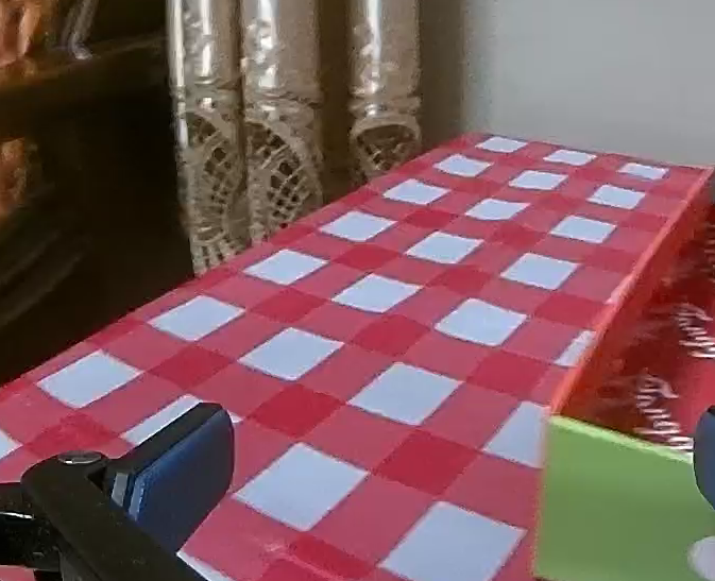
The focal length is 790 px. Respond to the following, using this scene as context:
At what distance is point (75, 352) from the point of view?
1.106 ft

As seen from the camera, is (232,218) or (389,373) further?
(232,218)

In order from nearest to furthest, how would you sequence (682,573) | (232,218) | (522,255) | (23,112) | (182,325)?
1. (682,573)
2. (182,325)
3. (522,255)
4. (23,112)
5. (232,218)

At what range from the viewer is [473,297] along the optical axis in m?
0.370

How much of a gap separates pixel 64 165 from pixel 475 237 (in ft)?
1.431

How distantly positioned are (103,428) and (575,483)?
179 mm

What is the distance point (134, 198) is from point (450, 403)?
0.519m

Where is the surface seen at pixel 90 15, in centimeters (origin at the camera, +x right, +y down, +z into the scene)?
(-25.3, -24.7, 67.7)

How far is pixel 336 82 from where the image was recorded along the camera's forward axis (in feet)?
2.084

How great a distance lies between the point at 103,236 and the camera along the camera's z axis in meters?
0.728

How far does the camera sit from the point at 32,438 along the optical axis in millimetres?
280

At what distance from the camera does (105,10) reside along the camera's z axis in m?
0.682

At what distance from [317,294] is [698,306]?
0.180 m

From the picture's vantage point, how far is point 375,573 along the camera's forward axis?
22.1cm

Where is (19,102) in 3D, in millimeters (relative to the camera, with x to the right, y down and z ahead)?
(-276, -144, 588)

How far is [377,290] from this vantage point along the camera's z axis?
1.259 ft

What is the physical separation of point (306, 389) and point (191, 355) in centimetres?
5.8

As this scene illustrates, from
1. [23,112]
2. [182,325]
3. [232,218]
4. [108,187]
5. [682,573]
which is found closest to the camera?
[682,573]

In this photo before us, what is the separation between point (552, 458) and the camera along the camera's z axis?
18.9cm

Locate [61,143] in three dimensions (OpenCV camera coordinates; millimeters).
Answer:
(-275, -128, 688)

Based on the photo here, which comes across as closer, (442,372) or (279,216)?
(442,372)

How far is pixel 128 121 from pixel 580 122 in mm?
408

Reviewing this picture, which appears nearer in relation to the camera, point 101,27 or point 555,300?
point 555,300
